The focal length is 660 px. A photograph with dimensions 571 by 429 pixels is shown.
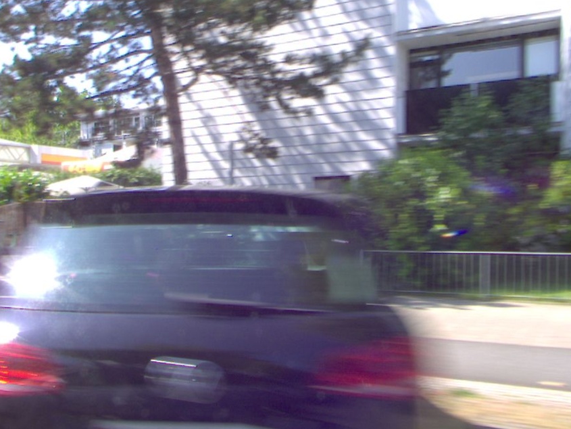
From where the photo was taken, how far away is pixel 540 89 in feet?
49.9

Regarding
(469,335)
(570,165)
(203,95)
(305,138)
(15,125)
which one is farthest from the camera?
(203,95)

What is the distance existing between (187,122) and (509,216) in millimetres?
11420

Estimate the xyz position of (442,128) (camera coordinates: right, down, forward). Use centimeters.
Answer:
(406, -213, 1775)

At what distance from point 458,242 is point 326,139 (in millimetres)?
7429

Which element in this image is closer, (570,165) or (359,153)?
(570,165)

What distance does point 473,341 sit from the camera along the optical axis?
8.34 metres

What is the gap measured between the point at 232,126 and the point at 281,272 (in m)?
18.3

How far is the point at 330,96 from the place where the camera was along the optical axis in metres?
19.1

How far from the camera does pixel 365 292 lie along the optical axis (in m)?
2.32

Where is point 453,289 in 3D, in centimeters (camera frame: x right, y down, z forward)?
(307, 134, 1243)

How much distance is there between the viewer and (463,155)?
14.9 meters

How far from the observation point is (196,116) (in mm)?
21341

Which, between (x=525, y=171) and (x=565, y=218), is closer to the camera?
(x=565, y=218)

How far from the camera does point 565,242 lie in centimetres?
1336

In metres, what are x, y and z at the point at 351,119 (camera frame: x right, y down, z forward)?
(1.81, -2.54, 18.81)

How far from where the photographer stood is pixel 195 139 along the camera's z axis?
21.3 m

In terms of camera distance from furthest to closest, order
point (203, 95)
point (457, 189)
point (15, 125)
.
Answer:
point (203, 95) → point (15, 125) → point (457, 189)

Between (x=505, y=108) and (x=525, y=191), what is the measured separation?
2238 millimetres

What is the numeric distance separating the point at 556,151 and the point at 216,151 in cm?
969

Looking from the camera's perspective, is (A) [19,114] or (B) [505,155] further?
(B) [505,155]

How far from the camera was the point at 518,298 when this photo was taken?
1146 cm

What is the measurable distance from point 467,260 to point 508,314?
2458mm
